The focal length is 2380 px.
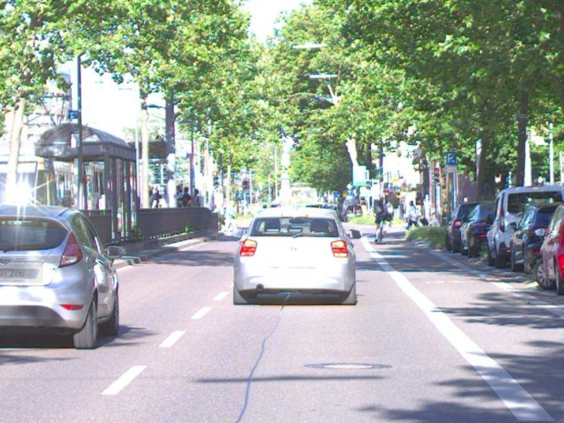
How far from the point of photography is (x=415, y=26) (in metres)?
43.2

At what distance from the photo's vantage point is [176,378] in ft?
64.4

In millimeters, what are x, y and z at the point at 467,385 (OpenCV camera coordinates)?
(1487, 1387, 19042)

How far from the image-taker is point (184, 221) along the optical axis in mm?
78186

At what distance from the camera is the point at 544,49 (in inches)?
1820

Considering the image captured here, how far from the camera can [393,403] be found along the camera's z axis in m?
17.3

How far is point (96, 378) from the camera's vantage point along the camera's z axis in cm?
1946

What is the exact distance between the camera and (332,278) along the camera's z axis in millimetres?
33122

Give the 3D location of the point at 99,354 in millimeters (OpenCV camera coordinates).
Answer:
(-1711, 1335, 22310)

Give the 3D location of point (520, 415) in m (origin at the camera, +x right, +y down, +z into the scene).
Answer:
(1.66, 1.41, 16.50)

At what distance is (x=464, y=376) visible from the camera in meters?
19.7

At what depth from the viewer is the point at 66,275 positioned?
22804mm
